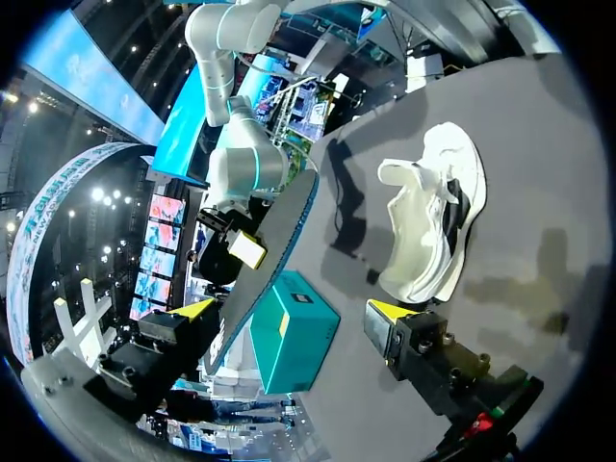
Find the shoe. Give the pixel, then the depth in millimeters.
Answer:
(433, 221), 197 millimeters

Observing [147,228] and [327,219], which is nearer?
[327,219]

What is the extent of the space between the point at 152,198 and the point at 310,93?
212.48 inches

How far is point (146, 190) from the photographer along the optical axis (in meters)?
4.804

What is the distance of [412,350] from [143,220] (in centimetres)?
688.6

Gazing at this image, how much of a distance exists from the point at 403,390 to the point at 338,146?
0.762 metres

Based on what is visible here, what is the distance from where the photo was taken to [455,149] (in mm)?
218

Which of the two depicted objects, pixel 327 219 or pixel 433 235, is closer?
pixel 433 235

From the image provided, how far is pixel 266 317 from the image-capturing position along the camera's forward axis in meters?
0.786

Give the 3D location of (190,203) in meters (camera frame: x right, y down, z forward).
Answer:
(-3.364, -0.811, 5.471)

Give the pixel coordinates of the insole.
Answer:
(270, 254)

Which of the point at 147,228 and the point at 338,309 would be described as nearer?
the point at 338,309

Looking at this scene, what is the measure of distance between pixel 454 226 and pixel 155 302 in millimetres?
7524

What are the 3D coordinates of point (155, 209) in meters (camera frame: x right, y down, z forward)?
(-4.442, -0.641, 5.023)

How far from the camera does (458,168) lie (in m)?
0.213

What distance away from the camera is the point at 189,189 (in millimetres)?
5402

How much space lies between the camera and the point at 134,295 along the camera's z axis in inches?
193.26

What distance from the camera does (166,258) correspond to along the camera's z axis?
5.316 metres

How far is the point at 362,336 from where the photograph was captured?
0.390 m
